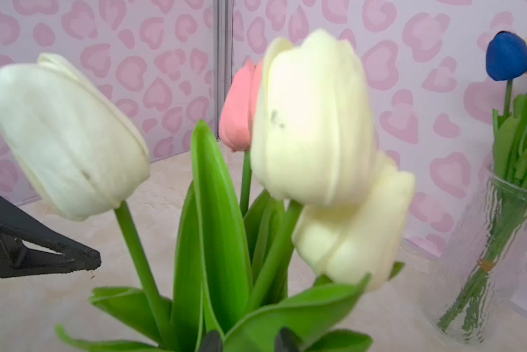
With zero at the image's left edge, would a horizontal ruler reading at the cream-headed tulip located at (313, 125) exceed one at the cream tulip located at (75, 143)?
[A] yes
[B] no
[A] yes
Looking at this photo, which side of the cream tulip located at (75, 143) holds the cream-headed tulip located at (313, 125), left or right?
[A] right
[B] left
[A] right
